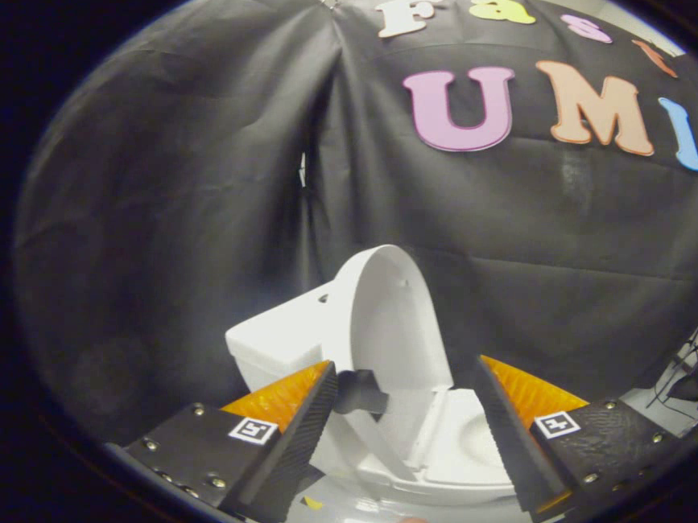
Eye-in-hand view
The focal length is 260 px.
(1) Distance of the surface at (588, 154) from the lens?
Solution: 42.6 centimeters
(2) Given the surface at (502, 76) and the white tank near (278, 339), return the one farther from the camera.
Solution: the surface at (502, 76)
(3) Measure the straight-line distance from the surface at (588, 154) to the white tank near (278, 339).
Solution: 83.2 centimeters
(4) Range to the surface at (596, 364)?
Solution: 48.3 centimeters
(5) What distance is the surface at (316, 203) from the camera at?
Solution: 78.2 centimeters
(6) How far away from the viewer does the surface at (527, 109) sit?
Solution: 47.5 centimeters
